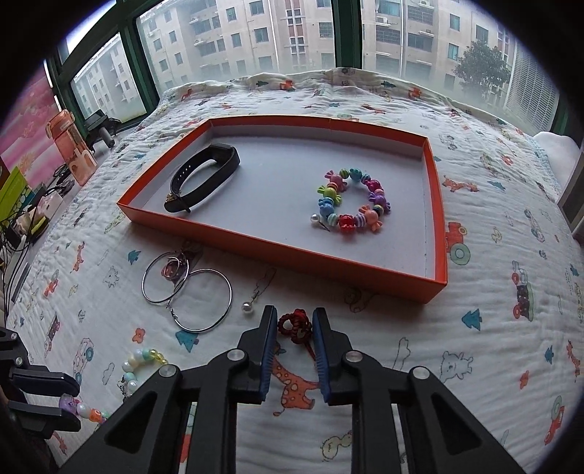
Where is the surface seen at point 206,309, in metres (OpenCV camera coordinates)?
(-0.059, 0.039, 0.141)

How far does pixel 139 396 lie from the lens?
0.165 feet

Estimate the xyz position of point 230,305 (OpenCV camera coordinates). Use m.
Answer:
(-0.042, 0.035, 0.141)

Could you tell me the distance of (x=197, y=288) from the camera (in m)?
0.15

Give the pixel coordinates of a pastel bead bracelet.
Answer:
(141,361)

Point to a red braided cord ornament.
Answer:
[296, 325]

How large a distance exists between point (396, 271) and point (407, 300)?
3.6 centimetres

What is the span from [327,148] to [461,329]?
0.23m

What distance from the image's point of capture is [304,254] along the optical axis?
0.414 ft

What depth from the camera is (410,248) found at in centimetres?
15.1

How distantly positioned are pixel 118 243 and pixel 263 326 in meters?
0.20

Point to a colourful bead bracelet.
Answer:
(352, 201)

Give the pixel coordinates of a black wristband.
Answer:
(204, 175)

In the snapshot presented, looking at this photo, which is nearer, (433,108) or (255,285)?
(255,285)

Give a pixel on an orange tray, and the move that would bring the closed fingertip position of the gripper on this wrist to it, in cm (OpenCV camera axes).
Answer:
[281,252], offset (-0.8, -3.7, 0.4)

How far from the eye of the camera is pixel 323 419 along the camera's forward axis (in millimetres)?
96

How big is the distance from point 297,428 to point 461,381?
0.10m

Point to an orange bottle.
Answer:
[71,146]

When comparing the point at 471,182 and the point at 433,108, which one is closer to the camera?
the point at 471,182

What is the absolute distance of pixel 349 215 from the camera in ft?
0.53

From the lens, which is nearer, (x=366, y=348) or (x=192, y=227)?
(x=366, y=348)

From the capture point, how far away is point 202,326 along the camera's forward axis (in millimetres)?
134

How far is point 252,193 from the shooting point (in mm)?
202
